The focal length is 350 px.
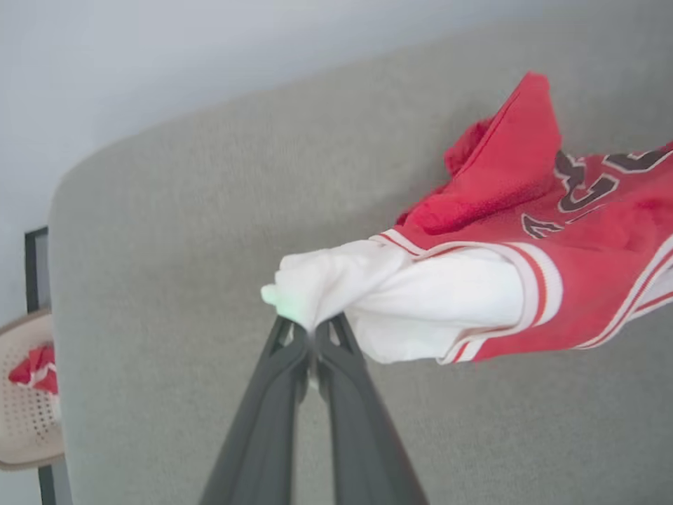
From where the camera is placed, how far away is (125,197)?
0.344 m

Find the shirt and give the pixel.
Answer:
(598, 231)

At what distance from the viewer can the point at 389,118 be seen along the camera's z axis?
34.8cm

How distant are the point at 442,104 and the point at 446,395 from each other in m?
0.275

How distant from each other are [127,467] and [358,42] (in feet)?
1.893

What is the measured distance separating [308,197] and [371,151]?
3.07 inches

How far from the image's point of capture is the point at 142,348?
30.2 centimetres

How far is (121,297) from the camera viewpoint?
31.6 cm

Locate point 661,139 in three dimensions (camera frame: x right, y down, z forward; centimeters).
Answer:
(31.1, -10.8, 32.9)

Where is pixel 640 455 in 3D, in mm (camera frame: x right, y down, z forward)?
(248, 166, 283)

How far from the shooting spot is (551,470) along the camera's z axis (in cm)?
28.3

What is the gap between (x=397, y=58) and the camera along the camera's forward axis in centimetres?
37.3

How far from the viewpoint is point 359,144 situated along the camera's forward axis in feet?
1.119

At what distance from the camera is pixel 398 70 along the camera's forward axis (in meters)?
0.368

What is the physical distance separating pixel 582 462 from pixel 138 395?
14.83 inches
